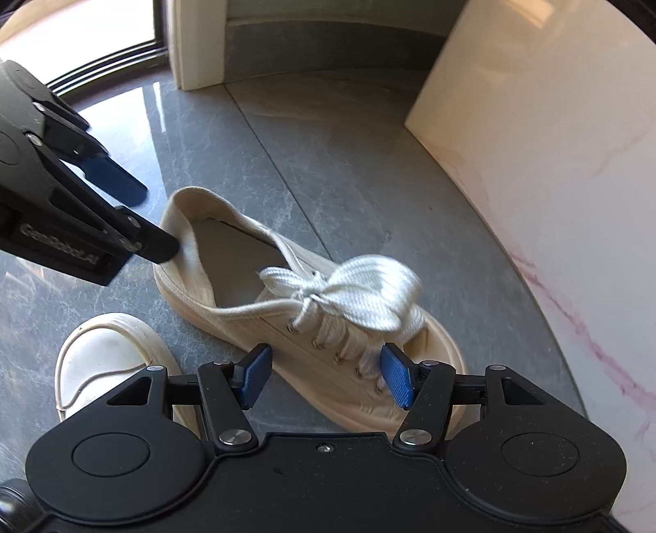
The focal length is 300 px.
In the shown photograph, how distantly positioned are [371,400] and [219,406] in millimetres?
97

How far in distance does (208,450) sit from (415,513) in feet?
0.14

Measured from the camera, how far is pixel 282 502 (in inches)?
1.54

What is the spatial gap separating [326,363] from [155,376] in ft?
0.27

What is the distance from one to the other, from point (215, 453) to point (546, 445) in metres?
0.07

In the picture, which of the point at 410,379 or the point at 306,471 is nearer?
the point at 306,471

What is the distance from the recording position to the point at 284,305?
0.13m

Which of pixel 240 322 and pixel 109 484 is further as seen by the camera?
pixel 240 322

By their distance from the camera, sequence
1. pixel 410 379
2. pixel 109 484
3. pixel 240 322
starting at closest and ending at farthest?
pixel 109 484 → pixel 410 379 → pixel 240 322

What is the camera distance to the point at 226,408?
6.7cm

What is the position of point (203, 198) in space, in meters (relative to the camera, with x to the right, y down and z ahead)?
(-0.064, -0.040, 0.155)

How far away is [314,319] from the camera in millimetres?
130

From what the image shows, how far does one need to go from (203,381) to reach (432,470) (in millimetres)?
67

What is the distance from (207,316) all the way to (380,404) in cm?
9.7

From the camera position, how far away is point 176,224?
14.7 cm

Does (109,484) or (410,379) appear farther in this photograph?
(410,379)

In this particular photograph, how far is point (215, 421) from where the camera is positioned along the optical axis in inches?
2.40

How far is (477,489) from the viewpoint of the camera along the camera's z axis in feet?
0.12

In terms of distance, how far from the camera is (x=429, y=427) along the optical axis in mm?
59

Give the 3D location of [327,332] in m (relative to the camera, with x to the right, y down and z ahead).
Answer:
(0.003, 0.027, 0.132)

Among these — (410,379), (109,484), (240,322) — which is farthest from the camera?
(240,322)

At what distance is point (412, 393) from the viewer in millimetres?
90

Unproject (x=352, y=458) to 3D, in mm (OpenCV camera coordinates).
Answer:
(6, 37, 51)
